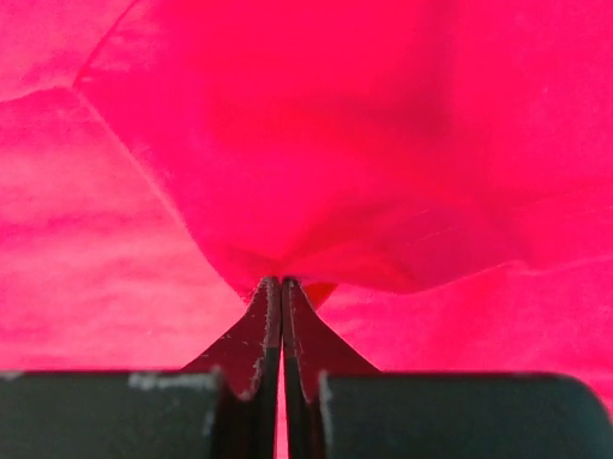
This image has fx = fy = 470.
Looking from the camera, how much further away is pixel (13, 235) than pixel (581, 80), in inches? No need to be exact.
Answer: 2 in.
Looking from the camera, how much further away is pixel (5, 357) than pixel (150, 31), in inches? No need to be exact.
Answer: 3 in.
Tell me the distance from the camera to pixel (416, 240). Measure in inches. No need to be exact.
Answer: 7 in.
What distance separates pixel (403, 330) from the camera, in inches? No need to be exact.
Answer: 8 in.
How much distance separates the camera from pixel (94, 267), in inches? No need to be exact.
Answer: 8 in.
Work out how far pixel (5, 357) is from pixel (94, 267). Measure in inches. No need to be exact.
Answer: 3 in.
